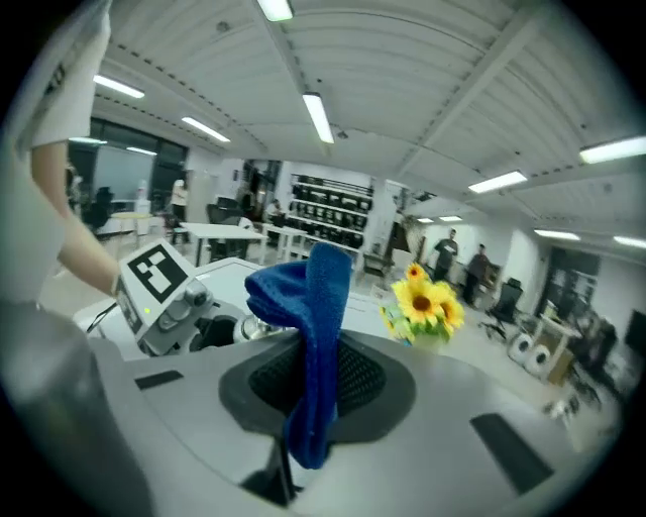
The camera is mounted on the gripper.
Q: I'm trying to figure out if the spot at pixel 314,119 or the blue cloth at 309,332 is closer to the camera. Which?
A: The blue cloth at 309,332.
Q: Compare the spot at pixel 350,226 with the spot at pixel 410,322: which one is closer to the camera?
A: The spot at pixel 410,322.
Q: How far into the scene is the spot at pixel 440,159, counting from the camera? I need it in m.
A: Approx. 2.23 m.
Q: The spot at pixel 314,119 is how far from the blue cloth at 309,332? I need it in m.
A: Approx. 2.67 m.
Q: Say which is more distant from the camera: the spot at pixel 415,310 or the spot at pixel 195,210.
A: The spot at pixel 195,210.
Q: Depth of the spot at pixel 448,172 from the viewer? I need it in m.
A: Approx. 2.52 m.
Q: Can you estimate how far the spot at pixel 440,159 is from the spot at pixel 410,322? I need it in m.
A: Approx. 3.52 m.
